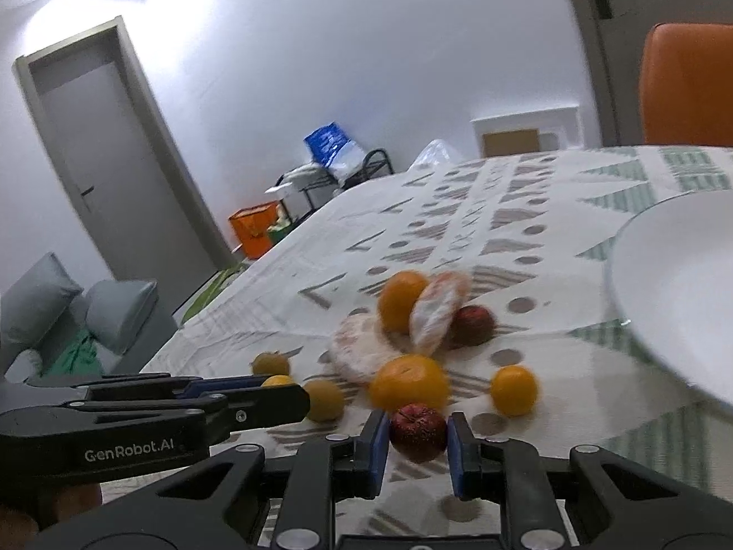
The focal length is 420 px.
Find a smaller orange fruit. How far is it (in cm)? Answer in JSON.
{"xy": [513, 386], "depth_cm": 19.1}
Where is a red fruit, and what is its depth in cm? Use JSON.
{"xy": [416, 426], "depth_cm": 12.4}
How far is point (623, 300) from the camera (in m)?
0.186
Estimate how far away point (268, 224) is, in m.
2.315
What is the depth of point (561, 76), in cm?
134.3
